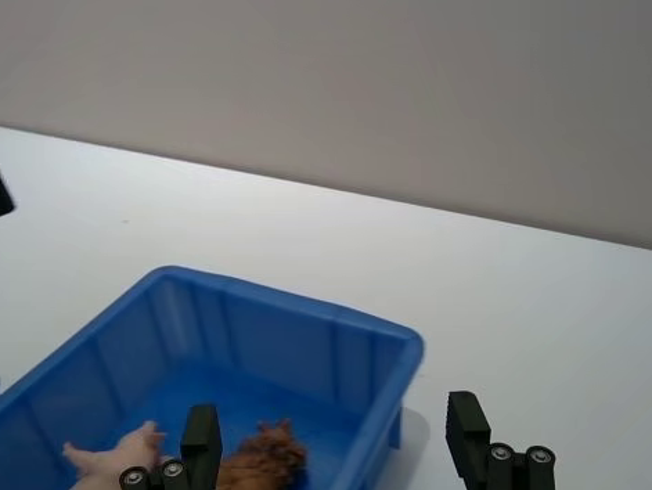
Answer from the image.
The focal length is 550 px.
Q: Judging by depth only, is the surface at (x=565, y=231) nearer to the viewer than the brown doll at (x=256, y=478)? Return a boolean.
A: false
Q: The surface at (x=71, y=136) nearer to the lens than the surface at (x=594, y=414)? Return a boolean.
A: false
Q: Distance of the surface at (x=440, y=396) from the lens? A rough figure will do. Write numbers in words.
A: thirteen inches
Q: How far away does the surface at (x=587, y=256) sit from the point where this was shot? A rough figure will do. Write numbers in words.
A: seventeen inches
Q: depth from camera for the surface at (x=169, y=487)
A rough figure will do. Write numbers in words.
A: five inches
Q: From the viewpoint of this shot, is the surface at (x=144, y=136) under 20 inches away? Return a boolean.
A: false
